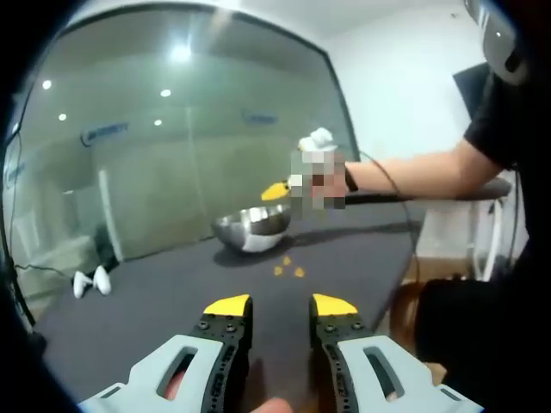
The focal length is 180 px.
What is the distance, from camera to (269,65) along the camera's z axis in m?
0.931

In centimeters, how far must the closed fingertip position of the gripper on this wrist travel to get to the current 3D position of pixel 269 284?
16.3

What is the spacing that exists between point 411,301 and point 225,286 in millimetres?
447

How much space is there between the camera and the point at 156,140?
0.587m

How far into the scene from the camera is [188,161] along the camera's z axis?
69.1 centimetres

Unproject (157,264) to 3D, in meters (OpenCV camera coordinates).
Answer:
(-0.363, 0.163, 0.433)

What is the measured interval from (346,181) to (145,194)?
711mm

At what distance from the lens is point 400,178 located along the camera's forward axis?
30.7cm

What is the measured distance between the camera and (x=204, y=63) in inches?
26.36

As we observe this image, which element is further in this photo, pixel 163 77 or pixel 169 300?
pixel 163 77

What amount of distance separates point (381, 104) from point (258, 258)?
1.526 meters

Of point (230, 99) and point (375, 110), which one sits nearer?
point (230, 99)

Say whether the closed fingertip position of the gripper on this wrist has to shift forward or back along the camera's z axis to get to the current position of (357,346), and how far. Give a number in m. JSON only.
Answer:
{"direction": "back", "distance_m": 0.074}

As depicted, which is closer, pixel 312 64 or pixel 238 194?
pixel 238 194

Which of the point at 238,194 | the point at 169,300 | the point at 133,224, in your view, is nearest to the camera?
the point at 169,300

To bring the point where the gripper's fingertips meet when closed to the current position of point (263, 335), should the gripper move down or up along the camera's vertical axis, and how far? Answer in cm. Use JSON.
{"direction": "down", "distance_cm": 8.5}

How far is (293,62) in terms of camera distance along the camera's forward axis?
1.060 metres

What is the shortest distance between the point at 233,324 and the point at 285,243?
0.388 m

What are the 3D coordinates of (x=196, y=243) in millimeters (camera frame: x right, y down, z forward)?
(-311, 125, 617)

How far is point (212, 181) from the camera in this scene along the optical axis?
0.766 m

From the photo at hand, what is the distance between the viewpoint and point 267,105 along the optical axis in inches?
36.95

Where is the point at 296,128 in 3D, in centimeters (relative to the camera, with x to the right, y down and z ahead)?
(10.0, -51.2, 107.5)

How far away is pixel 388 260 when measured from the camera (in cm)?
25.3

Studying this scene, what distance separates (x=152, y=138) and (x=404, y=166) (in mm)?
852

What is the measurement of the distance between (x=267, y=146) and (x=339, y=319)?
3.165 feet

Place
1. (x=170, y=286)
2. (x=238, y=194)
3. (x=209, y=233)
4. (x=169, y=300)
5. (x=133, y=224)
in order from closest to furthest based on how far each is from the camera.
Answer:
(x=169, y=300)
(x=170, y=286)
(x=133, y=224)
(x=209, y=233)
(x=238, y=194)

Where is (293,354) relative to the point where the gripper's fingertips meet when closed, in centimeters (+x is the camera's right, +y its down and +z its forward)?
(1.4, 8.4, 0.6)
